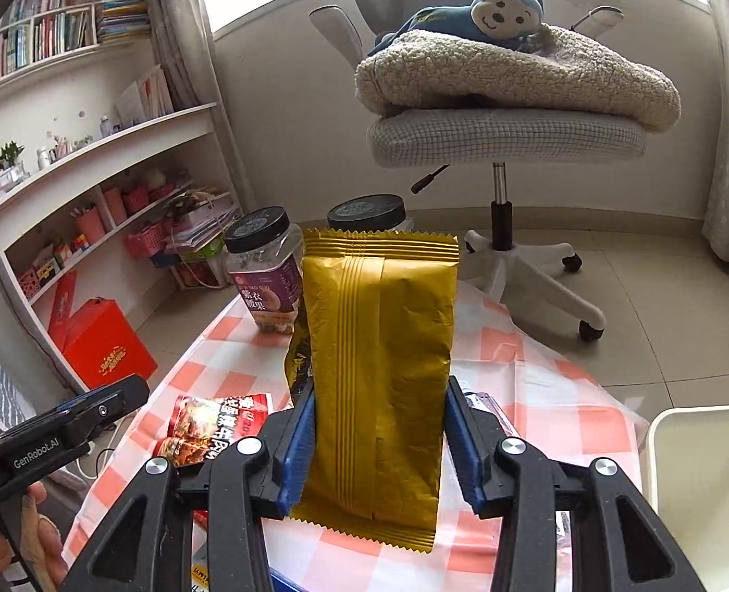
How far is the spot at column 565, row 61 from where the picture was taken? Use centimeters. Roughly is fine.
31 cm

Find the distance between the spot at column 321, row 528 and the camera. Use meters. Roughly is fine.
0.23 m

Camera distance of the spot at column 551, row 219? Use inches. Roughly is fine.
42 in

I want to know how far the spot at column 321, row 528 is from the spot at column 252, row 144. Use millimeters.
1378 mm

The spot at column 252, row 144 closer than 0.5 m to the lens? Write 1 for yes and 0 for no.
0

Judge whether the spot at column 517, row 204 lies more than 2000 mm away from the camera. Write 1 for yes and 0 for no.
0

